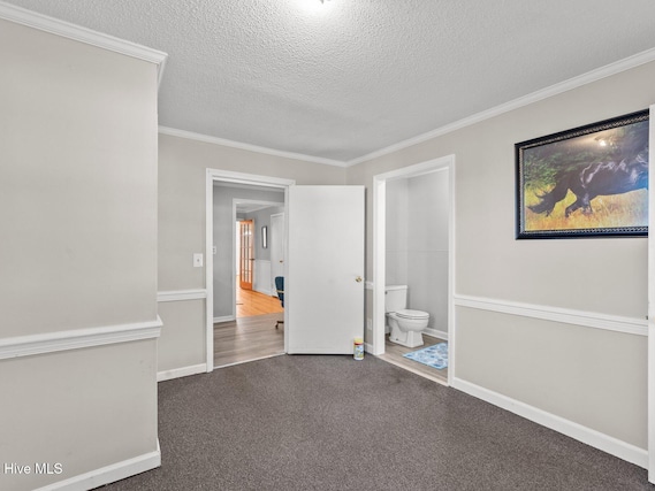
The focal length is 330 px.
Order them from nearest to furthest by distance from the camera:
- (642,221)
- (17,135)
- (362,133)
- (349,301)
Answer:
(17,135)
(642,221)
(362,133)
(349,301)

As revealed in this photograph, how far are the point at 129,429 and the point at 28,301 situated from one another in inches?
34.0

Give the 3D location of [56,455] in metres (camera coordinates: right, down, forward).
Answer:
(-1.36, 1.06, 1.63)

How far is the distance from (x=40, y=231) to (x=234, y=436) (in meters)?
1.67

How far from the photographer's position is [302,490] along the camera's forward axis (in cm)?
171

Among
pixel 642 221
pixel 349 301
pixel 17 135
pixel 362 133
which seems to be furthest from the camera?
pixel 349 301

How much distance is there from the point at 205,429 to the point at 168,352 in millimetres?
1084

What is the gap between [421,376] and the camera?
10.5 feet

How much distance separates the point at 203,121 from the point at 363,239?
2084 millimetres

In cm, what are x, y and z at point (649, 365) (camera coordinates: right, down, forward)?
(177, 66, 181)

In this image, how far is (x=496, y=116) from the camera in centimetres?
264

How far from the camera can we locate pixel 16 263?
1543mm

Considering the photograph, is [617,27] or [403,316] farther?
[403,316]

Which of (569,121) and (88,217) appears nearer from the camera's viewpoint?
(88,217)

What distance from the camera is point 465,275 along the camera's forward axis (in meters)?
2.88

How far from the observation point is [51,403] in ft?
5.30

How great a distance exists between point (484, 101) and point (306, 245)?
2249mm

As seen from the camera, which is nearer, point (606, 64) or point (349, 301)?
point (606, 64)

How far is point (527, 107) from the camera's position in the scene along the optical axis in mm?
2442

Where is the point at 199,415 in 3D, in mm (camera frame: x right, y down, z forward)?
(-959, 1279, 2446)

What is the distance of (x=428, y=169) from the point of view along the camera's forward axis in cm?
326

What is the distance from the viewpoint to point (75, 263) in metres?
1.67

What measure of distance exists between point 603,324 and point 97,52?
132 inches
